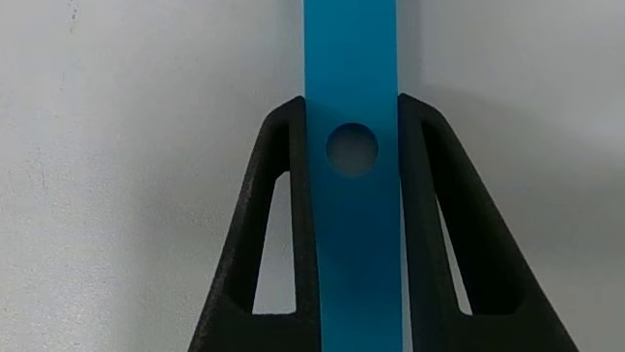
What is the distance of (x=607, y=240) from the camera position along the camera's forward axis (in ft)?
0.40

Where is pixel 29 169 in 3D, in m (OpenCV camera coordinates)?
(-0.057, -0.001, 0.125)

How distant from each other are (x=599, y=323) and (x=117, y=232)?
9.5 centimetres

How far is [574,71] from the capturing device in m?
0.12

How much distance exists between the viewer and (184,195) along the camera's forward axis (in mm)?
124

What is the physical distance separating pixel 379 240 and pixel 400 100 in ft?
0.09

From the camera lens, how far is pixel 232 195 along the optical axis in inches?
4.87

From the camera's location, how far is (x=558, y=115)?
122mm

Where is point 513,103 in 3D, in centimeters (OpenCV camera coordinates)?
(3.9, -1.4, 12.3)

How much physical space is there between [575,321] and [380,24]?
68 mm

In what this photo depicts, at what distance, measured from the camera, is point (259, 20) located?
4.87 inches

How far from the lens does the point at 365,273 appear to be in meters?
0.12

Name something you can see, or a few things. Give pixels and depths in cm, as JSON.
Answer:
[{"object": "light-blue strip", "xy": [349, 8], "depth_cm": 11.6}]

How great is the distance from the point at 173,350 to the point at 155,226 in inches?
0.96

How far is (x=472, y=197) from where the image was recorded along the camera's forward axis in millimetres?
101
